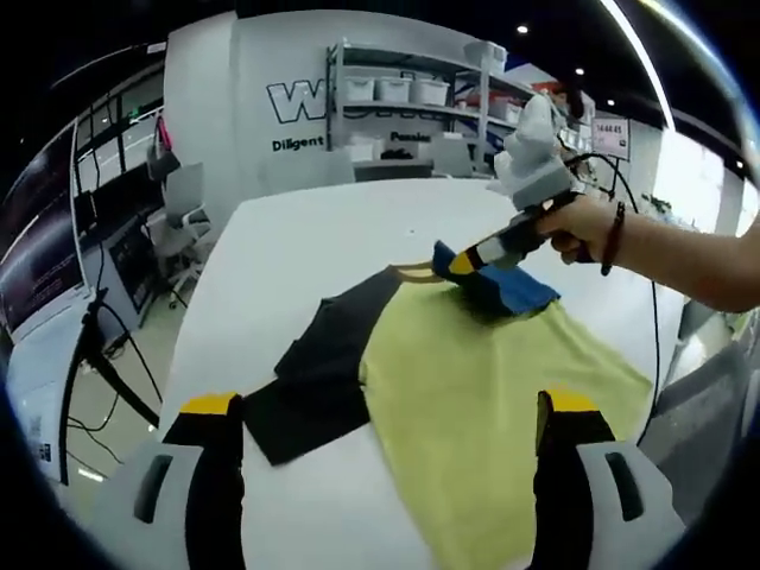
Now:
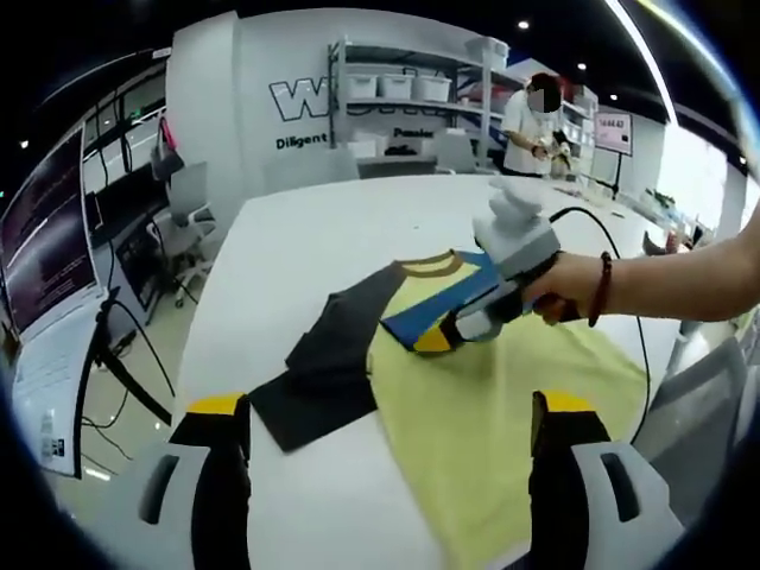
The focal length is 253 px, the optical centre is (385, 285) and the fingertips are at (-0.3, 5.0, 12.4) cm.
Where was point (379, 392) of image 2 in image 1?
[372, 403]
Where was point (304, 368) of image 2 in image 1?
[294, 377]
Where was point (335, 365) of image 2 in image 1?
[327, 374]
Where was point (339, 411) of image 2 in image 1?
[331, 423]
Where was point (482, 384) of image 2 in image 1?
[481, 392]
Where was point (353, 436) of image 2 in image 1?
[346, 449]
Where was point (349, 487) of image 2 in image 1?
[343, 501]
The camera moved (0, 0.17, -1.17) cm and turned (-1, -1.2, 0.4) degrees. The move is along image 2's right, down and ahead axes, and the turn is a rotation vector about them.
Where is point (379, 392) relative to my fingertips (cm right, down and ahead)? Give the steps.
In image 1: (372, 403)
Lens distortion: small
With the camera's turn undone = (372, 403) rotated by (1, 1.2, -0.4) degrees = (378, 398)
Parallax in y = 398 - 392 = 6 px, too small to triangulate
Depth by eye ≈ 24.2 cm
Right of the camera ≈ -0.7 cm
Down from the camera ≈ 11.0 cm
From the fingertips = (right, down, depth) - fingertips = (-0.7, 11.0, 24.2) - (-0.3, 5.0, 12.4) = (-0.4, 6.0, 11.8) cm
Between the fingers? no
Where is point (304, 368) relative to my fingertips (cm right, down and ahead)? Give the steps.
In image 1: (294, 377)
Lens distortion: small
With the camera's turn undone = (294, 377) rotated by (1, 1.2, -0.4) degrees = (301, 372)
Parallax in y = 372 - 368 = 4 px, too small to triangulate
Depth by eye ≈ 26.3 cm
Right of the camera ≈ -9.1 cm
Down from the camera ≈ 9.4 cm
From the fingertips = (right, down, depth) - fingertips = (-9.1, 9.4, 26.3) - (-0.3, 5.0, 12.4) = (-8.8, 4.4, 13.9) cm
Between the fingers? no
